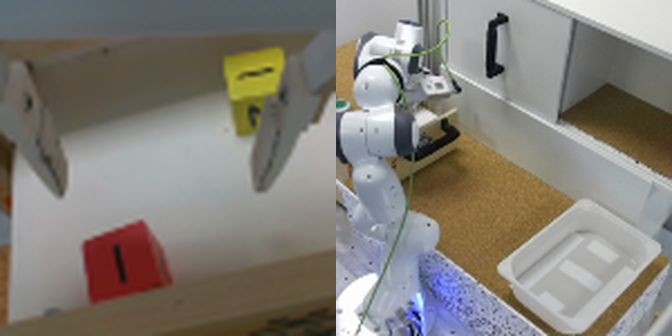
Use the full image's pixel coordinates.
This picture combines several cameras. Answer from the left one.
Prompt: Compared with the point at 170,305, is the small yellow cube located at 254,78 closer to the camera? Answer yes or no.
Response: no

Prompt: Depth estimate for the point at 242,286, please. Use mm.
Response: 152 mm

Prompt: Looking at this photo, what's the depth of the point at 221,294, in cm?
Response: 15.3 cm

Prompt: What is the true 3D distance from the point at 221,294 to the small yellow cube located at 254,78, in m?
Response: 0.129 m

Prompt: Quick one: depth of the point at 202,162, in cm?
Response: 25.7 cm

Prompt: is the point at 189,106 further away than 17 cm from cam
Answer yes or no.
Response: yes

